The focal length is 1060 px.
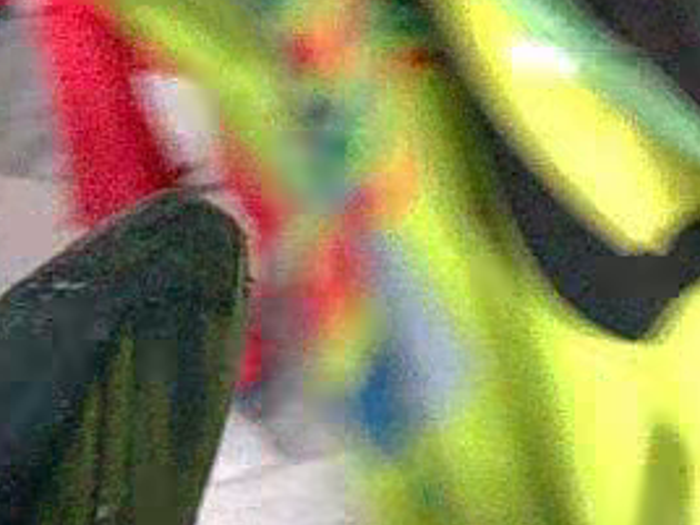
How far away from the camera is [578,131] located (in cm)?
19.2

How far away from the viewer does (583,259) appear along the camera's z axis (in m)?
0.202

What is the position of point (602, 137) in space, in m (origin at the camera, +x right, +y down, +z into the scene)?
(0.047, -0.023, 0.193)

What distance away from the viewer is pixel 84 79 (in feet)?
2.798

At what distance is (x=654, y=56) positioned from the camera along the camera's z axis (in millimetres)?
189

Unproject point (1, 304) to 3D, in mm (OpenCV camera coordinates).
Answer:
(-24, 3, 77)

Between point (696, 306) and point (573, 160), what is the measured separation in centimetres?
4.5

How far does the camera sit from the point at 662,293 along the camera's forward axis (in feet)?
0.683

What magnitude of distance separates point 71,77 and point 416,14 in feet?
2.351

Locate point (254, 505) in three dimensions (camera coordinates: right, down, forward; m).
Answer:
(-0.088, 0.232, 1.070)

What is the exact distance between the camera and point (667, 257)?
0.205 m

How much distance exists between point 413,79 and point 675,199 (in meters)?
0.058

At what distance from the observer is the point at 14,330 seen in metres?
0.074

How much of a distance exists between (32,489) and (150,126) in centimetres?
81.8

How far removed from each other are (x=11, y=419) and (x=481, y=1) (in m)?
0.133

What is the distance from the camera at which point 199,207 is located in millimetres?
99

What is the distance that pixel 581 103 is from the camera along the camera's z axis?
19.0cm
